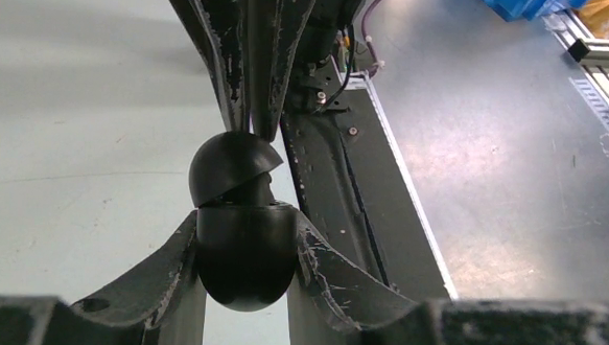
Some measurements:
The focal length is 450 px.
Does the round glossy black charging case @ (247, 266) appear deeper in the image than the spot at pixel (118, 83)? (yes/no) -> No.
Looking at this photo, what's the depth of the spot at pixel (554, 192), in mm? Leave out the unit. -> 558
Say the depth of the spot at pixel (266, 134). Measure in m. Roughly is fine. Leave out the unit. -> 0.15
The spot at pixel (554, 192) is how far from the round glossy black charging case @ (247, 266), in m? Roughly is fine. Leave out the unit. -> 0.55
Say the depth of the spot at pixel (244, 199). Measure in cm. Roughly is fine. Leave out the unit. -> 11
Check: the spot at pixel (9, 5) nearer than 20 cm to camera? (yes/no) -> No.
